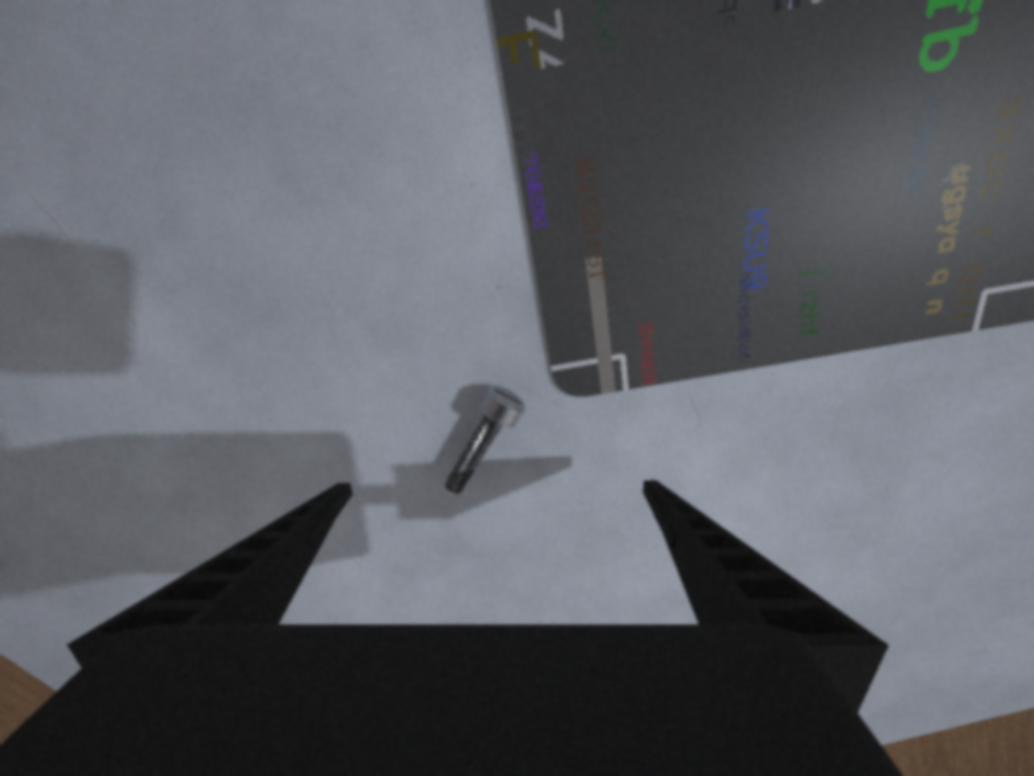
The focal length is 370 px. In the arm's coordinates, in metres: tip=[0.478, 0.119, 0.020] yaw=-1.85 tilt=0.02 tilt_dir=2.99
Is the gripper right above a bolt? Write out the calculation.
Bolt: pixel (498, 413)
Spot straight below the gripper: (500, 449)
Offset right in the picture ≈ 0.001 m
Offset up in the picture ≈ 0.023 m
Picture right, in the arm's axes = (cos(yaw), sin(yaw)) = (cos(-1.85), sin(-1.85)) = (-0.276, -0.961)
Picture up, in the arm's axes = (-sin(yaw), cos(yaw)) = (0.961, -0.276)
Move = offset right * picture right + offset up * picture up = 0.001 * (-0.276, -0.961) + 0.023 * (0.961, -0.276) = (0.022, -0.007) m
New position = tip + move = (0.478, 0.119) + (0.022, -0.007) = (0.500, 0.112) m
Distance to move = sqrt(0.022^2 + (-0.007)^2) = 0.023 m
Lined up (within 0.02 m)? 0.023 >= 0.02, so no
